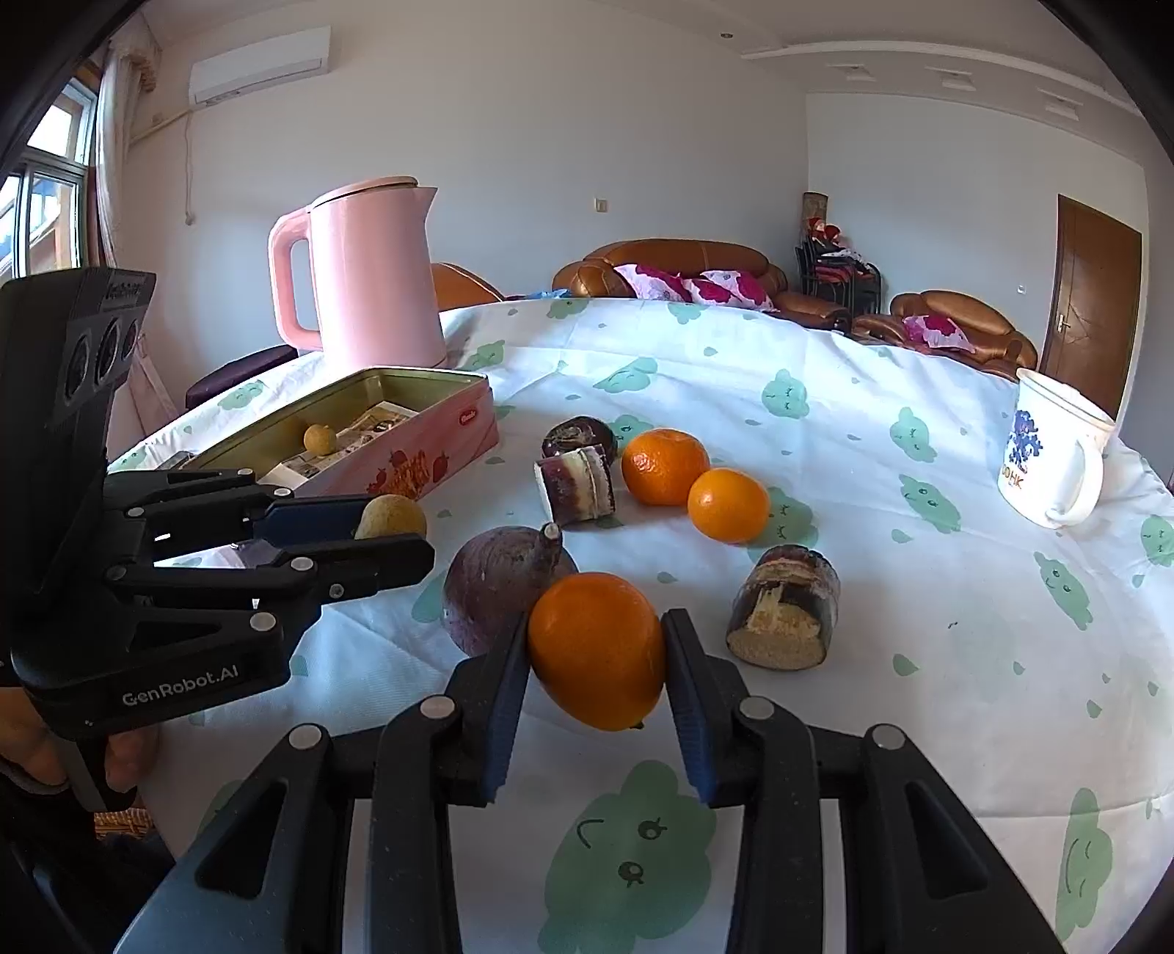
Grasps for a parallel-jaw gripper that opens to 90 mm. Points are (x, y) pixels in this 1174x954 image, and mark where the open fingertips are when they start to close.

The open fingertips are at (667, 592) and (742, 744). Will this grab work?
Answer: No

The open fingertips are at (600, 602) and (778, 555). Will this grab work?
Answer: No

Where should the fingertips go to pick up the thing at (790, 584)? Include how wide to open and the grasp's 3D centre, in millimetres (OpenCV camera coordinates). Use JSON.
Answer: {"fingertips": [[705, 609], [849, 651]], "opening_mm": 60, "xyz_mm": [70, 47, 155]}

